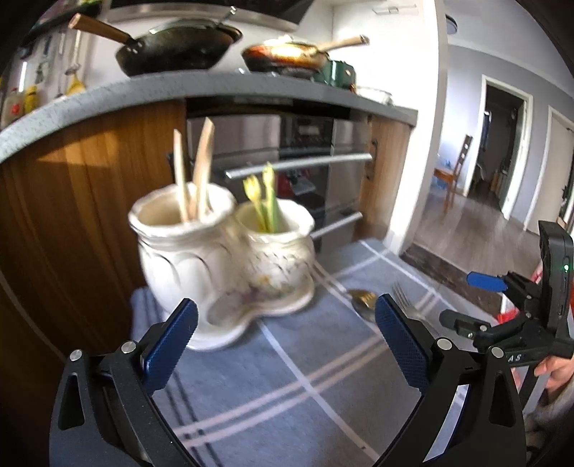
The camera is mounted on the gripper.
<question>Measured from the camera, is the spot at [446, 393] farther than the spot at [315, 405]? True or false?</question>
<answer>false</answer>
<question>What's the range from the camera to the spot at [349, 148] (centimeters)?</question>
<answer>62.4 centimeters.</answer>
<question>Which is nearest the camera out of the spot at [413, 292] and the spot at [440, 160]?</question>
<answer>The spot at [413, 292], by the look of it.</answer>
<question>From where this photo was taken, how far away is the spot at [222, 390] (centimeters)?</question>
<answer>It's 16.9 centimeters away.</answer>
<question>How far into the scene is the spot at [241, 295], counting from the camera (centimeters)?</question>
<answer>Its depth is about 18.6 centimeters.</answer>
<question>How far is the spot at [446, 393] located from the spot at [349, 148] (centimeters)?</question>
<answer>The distance is about 68.2 centimeters.</answer>
